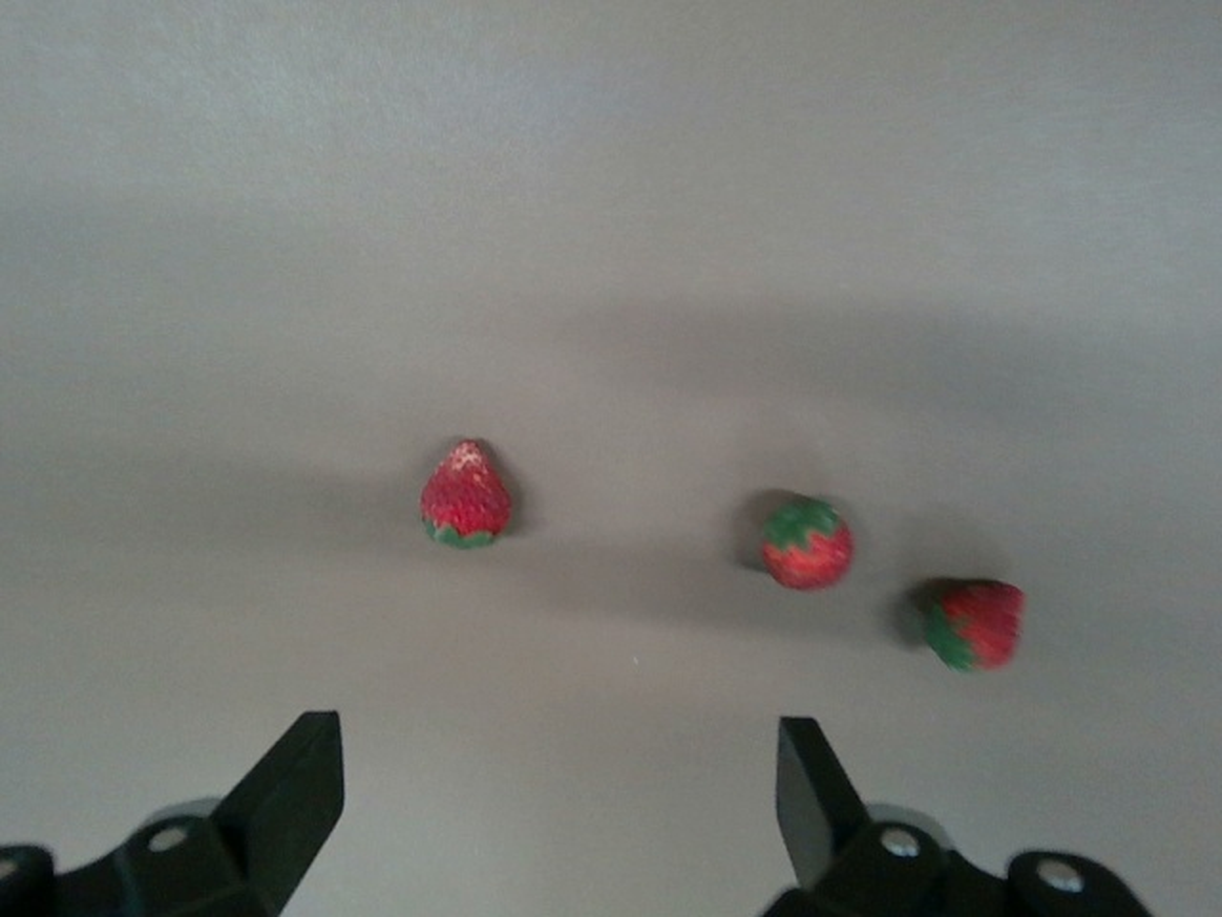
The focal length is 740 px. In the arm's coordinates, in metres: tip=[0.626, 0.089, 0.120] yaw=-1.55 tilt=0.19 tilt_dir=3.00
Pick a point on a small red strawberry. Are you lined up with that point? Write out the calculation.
Small red strawberry: pixel (464, 501)
Spot straight below the gripper: (594, 520)
Offset right in the picture ≈ -0.044 m
Offset up in the picture ≈ 0.017 m
Picture right, in the arm's axes = (cos(yaw), sin(yaw)) = (cos(-1.55), sin(-1.55)) = (0.021, -1.000)
Picture up, in the arm's axes = (-sin(yaw), cos(yaw)) = (1.000, 0.021)
Move = offset right × picture right + offset up × picture up = -0.044 × (0.021, -1.000) + 0.017 × (1.000, 0.021) = (0.016, 0.044) m
New position = tip + move = (0.626, 0.089) + (0.016, 0.044) = (0.642, 0.133) m
Distance to move = √(0.016² + 0.044²) = 0.047 m
Lined up (within 0.02 m)? 0.047 ≥ 0.02, so no
